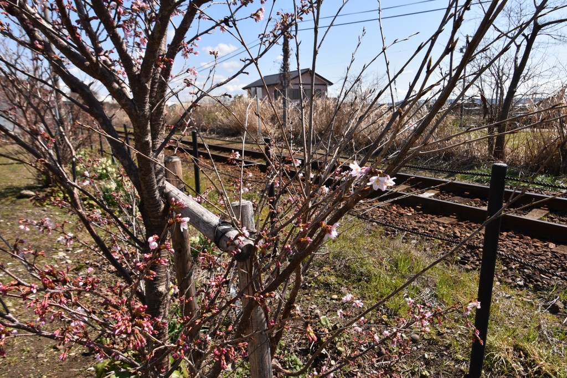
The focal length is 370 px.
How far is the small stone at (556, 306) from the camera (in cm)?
291.0
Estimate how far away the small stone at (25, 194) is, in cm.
643.4
